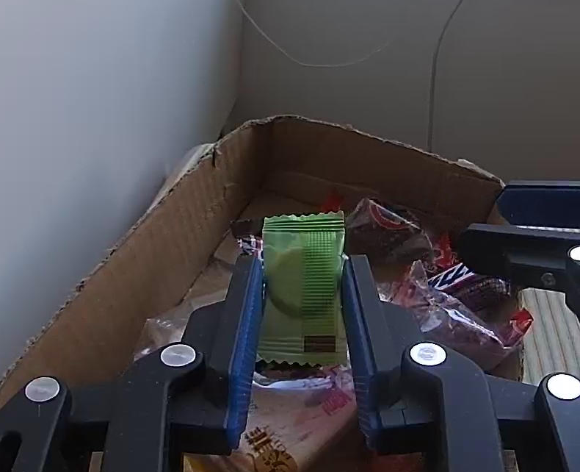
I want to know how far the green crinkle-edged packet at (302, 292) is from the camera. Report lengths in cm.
It's 12.8 centimeters away.

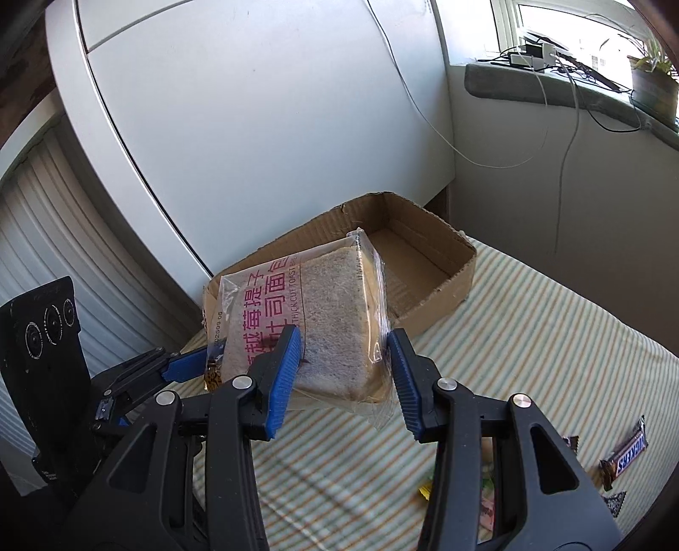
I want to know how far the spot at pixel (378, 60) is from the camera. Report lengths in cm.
It's 32.9 centimeters away.

